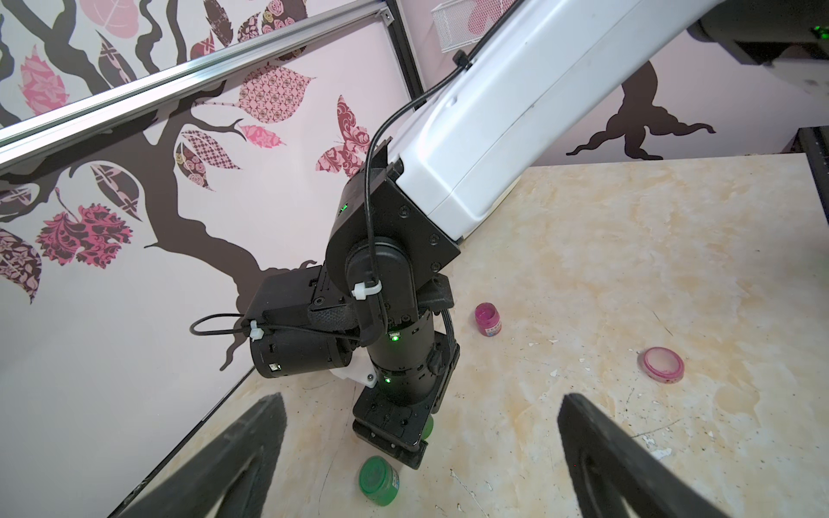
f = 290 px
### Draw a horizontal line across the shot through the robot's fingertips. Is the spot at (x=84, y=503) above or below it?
below

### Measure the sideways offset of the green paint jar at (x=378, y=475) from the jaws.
4.1 cm left

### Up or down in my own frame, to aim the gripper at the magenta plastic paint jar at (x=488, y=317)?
down

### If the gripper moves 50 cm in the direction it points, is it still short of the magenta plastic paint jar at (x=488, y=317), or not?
nope

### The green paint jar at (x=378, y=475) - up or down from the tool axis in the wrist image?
down

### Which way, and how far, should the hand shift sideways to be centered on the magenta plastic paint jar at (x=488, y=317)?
10.0 cm right

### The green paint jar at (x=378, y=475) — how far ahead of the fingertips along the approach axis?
10.4 cm

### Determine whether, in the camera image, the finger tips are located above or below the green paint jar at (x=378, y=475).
above

